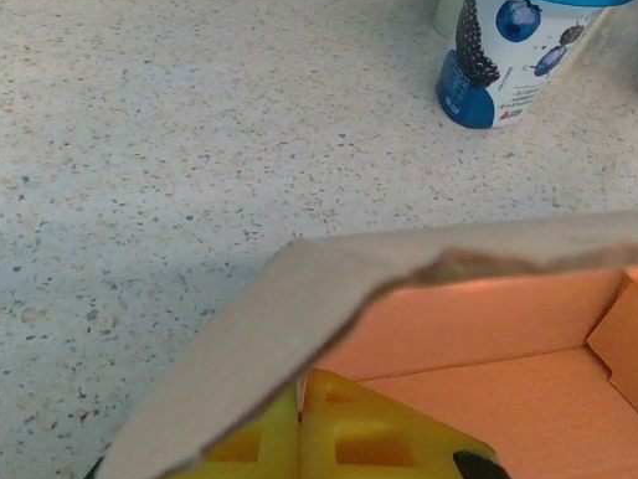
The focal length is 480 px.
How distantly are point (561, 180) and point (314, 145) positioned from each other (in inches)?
6.07

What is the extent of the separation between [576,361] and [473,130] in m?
0.170

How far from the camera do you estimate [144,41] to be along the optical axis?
31.4cm

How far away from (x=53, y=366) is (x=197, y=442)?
0.129m

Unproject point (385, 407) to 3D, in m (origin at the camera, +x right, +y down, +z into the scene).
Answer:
(0.010, 0.026, 0.076)

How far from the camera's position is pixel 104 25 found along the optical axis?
31.7 centimetres

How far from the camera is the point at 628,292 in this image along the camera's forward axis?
0.575ft

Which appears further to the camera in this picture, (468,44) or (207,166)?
(468,44)

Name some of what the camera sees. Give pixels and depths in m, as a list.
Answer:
- box (493, 323): 0.171 m
- blue-lidded cup (530, 26): 0.257 m

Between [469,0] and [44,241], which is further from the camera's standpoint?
[469,0]

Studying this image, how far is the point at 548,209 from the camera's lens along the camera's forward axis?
0.922 feet

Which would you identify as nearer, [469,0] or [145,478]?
[145,478]

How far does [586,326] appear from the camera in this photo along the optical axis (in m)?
0.191

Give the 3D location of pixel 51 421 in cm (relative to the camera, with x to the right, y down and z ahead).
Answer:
(-8.9, 6.0, 15.7)

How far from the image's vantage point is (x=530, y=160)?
1.011 ft

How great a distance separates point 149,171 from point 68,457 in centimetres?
13.5

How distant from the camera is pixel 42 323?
0.177m

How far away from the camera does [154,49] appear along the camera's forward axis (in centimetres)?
31.0
